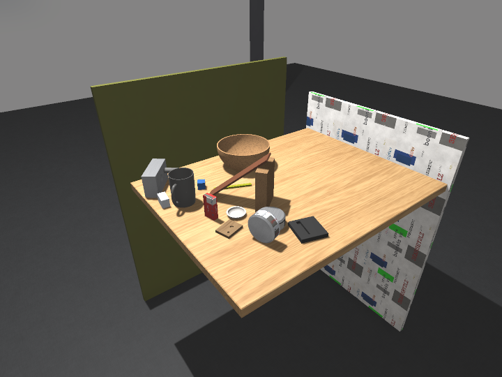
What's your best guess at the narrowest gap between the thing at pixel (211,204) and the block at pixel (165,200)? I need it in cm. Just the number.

12.4

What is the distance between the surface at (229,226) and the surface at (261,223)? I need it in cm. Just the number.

12.4

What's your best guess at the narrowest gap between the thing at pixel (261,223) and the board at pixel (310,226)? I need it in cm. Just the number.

5.5

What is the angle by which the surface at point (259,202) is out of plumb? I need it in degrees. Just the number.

0

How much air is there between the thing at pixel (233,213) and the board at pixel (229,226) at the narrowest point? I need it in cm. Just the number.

0.8

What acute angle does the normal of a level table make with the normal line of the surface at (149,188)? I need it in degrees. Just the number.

90

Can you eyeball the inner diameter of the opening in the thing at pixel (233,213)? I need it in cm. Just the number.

4.9

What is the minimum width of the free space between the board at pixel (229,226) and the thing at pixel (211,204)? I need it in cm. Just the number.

3.7

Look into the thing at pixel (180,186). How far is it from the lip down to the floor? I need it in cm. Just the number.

9.9

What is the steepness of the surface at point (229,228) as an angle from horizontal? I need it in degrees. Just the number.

2

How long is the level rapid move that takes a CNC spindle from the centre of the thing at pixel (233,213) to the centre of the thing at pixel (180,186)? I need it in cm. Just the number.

18.2

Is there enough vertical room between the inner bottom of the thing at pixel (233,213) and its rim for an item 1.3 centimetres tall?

Nope.

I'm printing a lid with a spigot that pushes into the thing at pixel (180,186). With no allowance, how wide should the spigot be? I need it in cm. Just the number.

7.3

